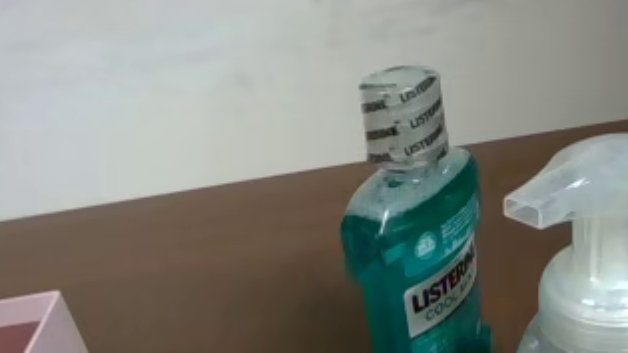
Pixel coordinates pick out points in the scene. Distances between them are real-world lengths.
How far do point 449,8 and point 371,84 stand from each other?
0.359m

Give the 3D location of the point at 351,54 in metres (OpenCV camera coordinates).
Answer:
(0.035, -0.108, 0.591)

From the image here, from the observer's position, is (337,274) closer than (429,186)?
No

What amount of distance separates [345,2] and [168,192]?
251mm

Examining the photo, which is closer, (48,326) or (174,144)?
(48,326)

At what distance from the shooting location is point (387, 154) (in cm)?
25.1

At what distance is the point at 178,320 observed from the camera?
1.456ft

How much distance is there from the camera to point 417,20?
1.901ft

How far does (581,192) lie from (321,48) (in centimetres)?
44.3

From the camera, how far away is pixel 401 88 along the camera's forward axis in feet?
0.784

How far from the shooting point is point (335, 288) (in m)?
0.443

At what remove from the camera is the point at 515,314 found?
38.1cm

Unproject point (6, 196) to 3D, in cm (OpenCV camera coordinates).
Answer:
(-30.1, 2.1, 65.3)

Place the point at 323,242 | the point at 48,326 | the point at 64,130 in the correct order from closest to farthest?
the point at 48,326, the point at 323,242, the point at 64,130

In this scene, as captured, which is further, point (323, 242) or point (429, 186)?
point (323, 242)

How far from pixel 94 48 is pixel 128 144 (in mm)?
92

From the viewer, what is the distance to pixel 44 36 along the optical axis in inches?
23.20

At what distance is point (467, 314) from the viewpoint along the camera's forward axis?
28.9 centimetres

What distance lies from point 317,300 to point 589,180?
28.7 centimetres

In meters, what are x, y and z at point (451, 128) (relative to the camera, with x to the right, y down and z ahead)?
(0.133, -0.045, 0.620)

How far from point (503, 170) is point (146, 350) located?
0.333 metres

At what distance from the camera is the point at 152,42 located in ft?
1.936

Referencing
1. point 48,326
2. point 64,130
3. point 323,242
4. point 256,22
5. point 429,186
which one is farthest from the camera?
point 64,130
